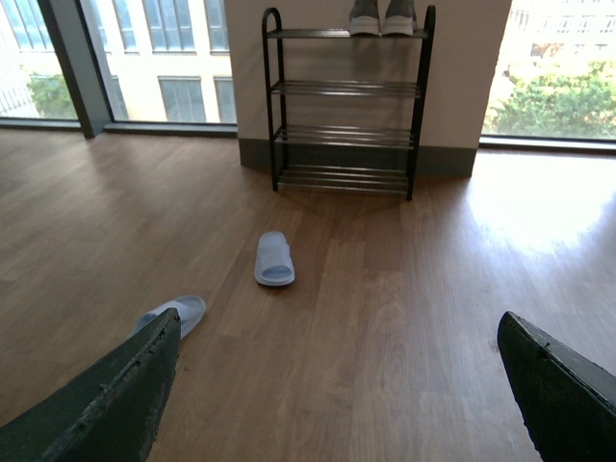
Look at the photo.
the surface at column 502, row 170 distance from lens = 57in
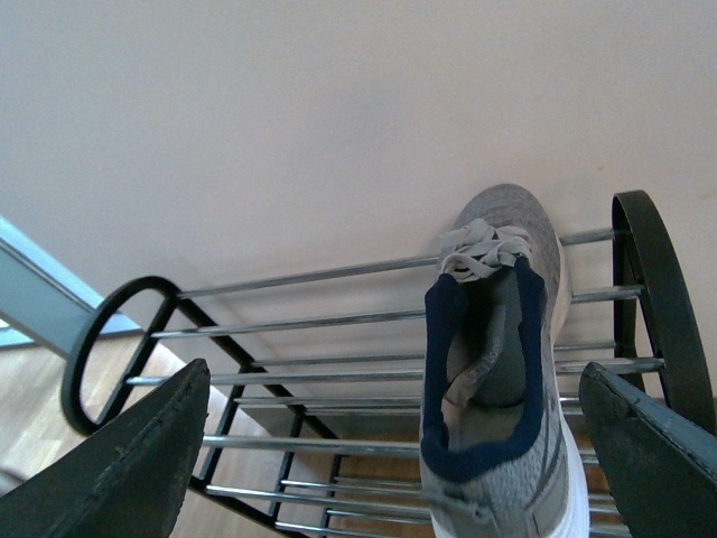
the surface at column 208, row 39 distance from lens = 13in
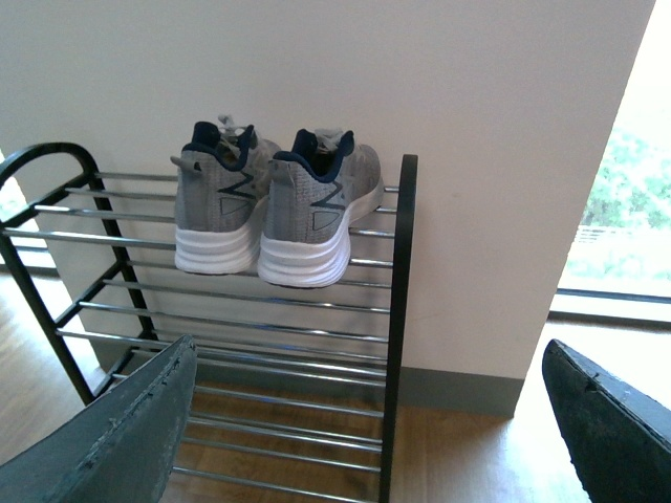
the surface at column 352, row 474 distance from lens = 30in
